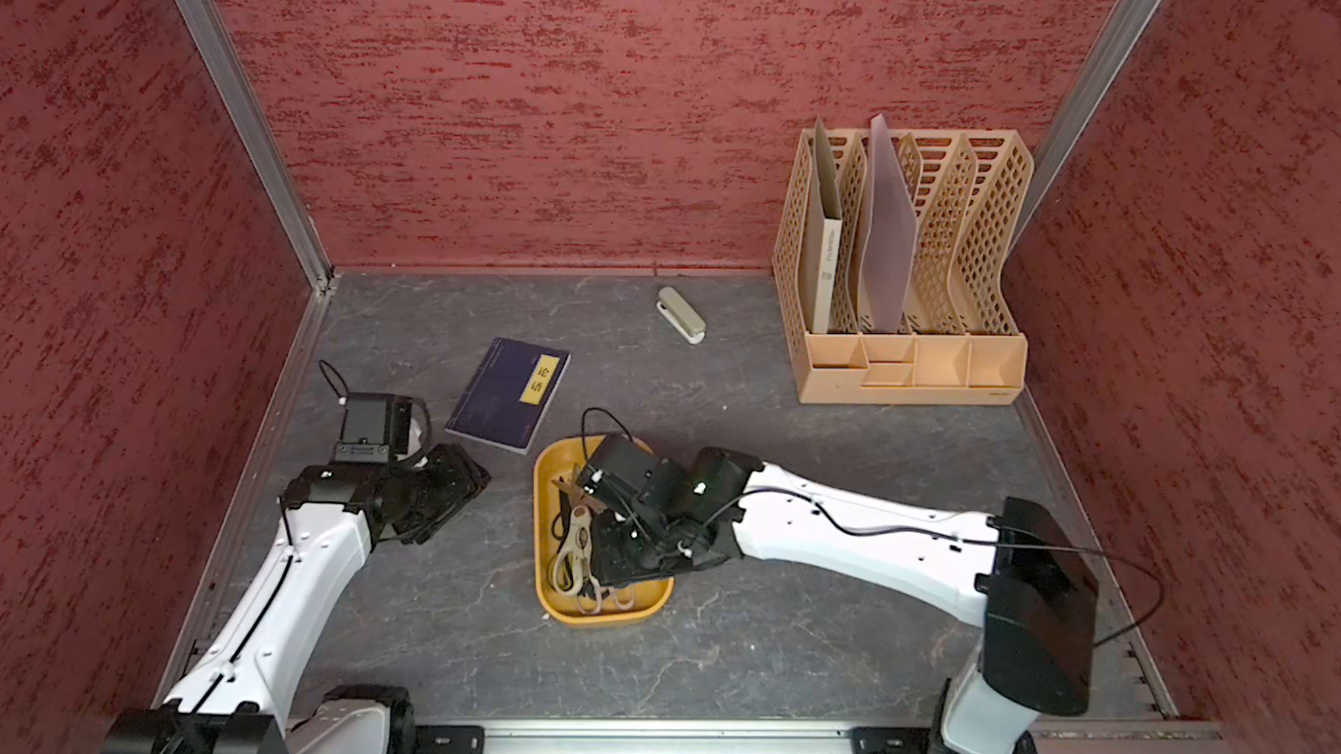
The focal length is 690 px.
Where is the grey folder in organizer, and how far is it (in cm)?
(890, 250), 107.6 cm
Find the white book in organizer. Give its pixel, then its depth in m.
(825, 218), 0.880 m
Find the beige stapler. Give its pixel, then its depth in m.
(671, 305), 1.148 m
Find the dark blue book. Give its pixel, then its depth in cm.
(503, 405), 104.6 cm
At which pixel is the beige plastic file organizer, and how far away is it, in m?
(890, 253), 1.074 m
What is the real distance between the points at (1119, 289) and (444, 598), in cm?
98.4
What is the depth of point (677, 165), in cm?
110.1
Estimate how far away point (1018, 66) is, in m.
0.97
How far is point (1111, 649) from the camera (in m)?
0.84
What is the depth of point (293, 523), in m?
0.55
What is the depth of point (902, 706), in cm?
79.8
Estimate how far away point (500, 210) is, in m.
1.17
